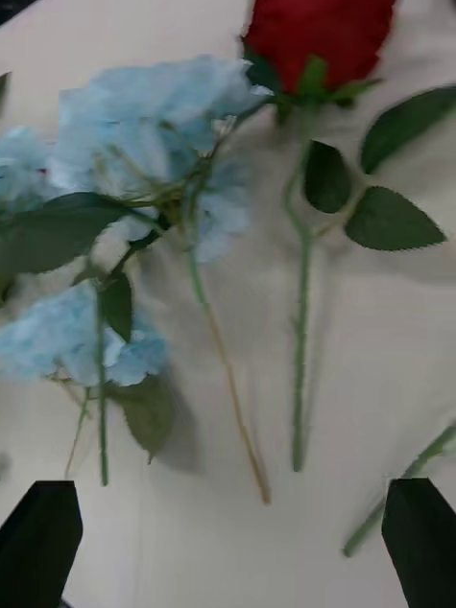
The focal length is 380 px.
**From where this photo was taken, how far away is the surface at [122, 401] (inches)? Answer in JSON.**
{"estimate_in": 14.5}

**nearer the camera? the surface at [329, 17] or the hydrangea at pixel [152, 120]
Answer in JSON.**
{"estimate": "surface at [329, 17]"}

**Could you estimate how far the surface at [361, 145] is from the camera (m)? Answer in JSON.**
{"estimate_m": 0.233}

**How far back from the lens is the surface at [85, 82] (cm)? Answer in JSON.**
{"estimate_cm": 37.3}

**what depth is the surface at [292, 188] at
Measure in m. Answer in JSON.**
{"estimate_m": 0.258}

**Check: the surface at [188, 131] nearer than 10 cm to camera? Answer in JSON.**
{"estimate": false}

